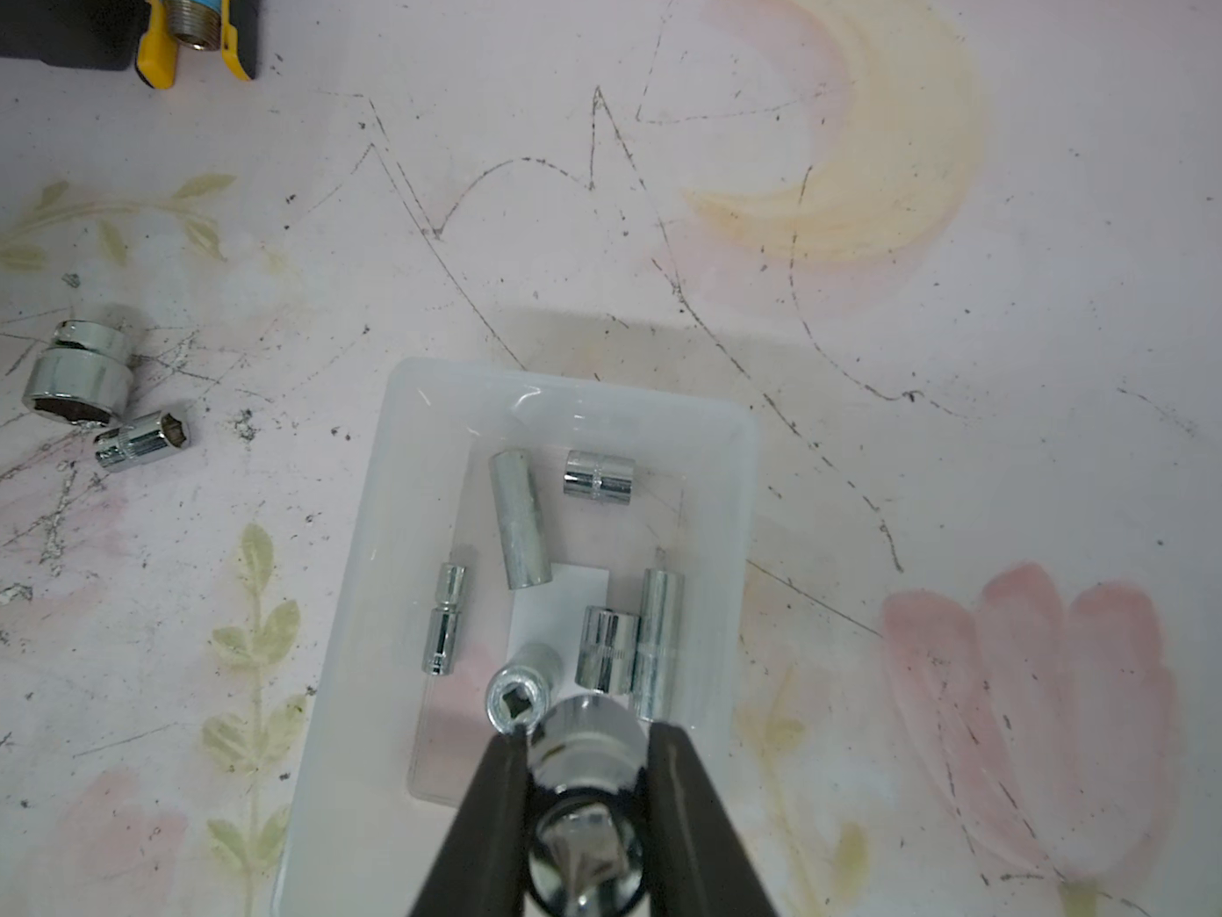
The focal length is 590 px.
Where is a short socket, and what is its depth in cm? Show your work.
Pixel: (598, 474)
Endpoints: (563, 471), (633, 482)
Apparent size = sqrt((633 - 563)^2 + (482 - 471)^2) = 71 px
True size ≈ 2.6 cm
Depth = focal length * true size / apparent size = 590 * 2.6 / 71 = 21.6 cm
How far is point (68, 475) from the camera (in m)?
0.251
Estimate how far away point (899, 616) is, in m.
0.224
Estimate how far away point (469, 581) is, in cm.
23.3
